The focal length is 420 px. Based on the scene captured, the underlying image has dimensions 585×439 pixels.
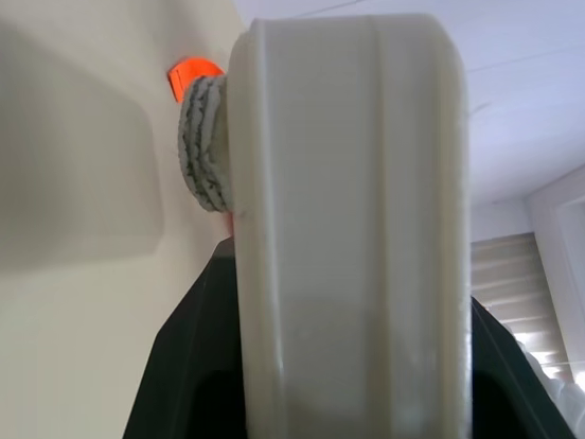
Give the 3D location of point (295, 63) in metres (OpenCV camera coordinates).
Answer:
(0.000, -0.022, 0.058)

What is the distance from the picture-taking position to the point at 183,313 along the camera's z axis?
0.226 ft

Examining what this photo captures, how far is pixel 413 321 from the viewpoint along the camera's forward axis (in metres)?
0.058

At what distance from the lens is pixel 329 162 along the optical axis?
2.29 inches

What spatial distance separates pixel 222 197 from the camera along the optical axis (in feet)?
0.230

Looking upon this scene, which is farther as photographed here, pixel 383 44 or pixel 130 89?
pixel 130 89

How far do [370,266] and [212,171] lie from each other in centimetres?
3.0

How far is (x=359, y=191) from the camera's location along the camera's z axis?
0.058 m

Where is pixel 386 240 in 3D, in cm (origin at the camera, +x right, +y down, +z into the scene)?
(1.3, 0.3, 5.8)

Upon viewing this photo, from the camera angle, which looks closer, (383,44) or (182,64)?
(383,44)

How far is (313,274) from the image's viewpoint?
5.8 cm

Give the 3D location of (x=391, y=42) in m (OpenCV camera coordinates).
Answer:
(0.014, -0.025, 0.059)

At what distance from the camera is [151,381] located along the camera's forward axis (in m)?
0.060

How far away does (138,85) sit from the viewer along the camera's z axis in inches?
11.13

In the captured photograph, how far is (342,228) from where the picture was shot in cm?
5.8

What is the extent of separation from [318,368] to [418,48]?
0.047 meters

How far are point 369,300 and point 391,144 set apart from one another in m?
0.022
